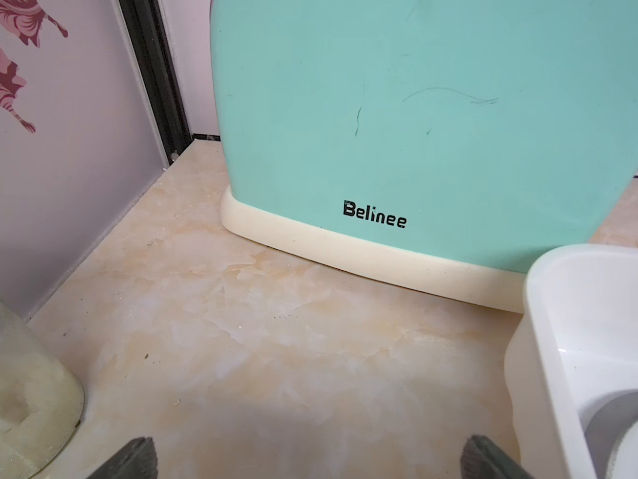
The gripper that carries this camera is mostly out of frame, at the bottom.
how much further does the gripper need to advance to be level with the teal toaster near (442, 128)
0.12m
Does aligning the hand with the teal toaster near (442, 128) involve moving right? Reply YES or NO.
YES
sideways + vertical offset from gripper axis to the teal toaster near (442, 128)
0.07m right; 0.07m up
